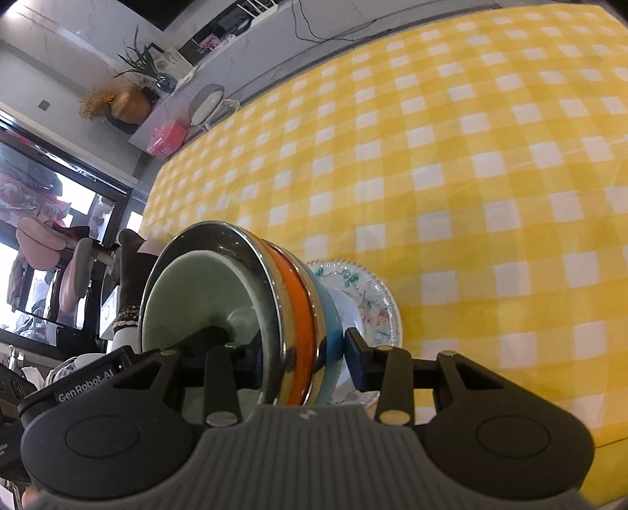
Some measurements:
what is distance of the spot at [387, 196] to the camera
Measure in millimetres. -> 263
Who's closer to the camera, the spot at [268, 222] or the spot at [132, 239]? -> spot at [268, 222]
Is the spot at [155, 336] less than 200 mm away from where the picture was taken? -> yes
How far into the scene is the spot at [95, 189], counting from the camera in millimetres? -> 2021
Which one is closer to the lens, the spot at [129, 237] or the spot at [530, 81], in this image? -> spot at [530, 81]
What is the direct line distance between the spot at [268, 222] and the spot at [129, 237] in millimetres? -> 389
